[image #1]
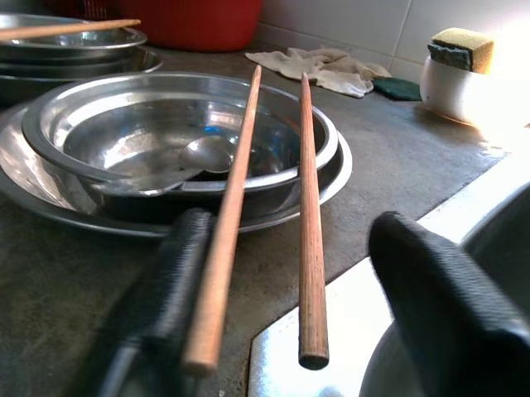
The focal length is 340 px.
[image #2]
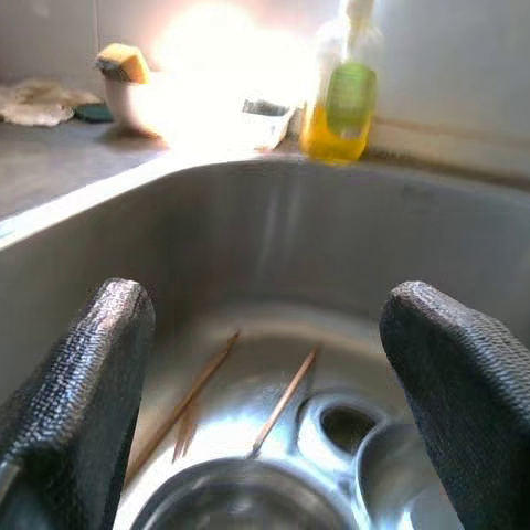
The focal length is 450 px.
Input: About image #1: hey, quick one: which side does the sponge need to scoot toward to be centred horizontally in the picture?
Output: left
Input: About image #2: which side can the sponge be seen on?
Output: left
